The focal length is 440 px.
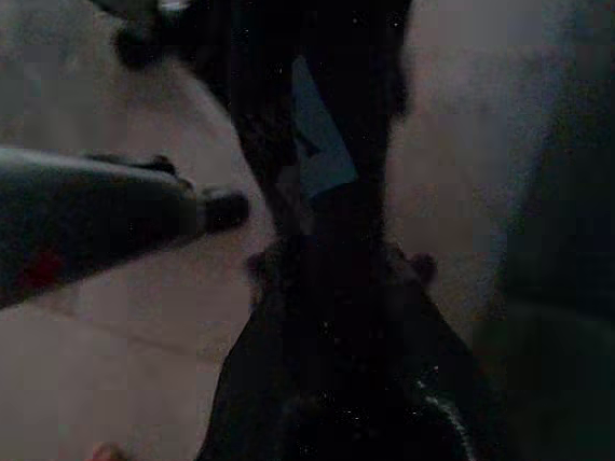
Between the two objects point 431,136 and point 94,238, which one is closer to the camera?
point 94,238

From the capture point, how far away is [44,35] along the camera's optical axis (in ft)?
2.050

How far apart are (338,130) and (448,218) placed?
0.603m

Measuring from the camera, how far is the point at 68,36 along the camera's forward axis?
2.047ft

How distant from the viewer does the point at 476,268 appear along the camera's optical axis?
0.631m

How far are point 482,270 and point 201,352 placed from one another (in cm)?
43.2

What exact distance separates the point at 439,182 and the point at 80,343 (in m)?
0.596

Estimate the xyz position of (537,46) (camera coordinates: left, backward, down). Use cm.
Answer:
(-33.9, -63.6, -27.1)

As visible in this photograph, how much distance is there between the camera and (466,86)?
24.91 inches

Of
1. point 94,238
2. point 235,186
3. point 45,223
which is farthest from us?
point 235,186

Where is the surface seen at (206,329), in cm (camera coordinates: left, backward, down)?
(15.0, -63.5, 14.6)

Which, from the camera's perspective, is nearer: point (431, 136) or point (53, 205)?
point (53, 205)

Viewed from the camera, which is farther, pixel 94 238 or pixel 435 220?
pixel 435 220

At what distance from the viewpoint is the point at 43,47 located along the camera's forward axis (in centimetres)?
62.4

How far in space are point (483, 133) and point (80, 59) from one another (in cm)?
60.3

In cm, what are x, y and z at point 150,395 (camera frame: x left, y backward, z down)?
(24.0, -64.9, 25.3)

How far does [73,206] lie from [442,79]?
1.893 feet

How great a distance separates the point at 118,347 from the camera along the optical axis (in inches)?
25.58

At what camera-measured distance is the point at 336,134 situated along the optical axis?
0.062 metres

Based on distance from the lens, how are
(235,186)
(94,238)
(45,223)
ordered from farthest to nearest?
1. (235,186)
2. (94,238)
3. (45,223)

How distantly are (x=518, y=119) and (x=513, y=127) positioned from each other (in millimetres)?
15

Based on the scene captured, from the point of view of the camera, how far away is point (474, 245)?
0.631 m

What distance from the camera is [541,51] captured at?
0.636 metres
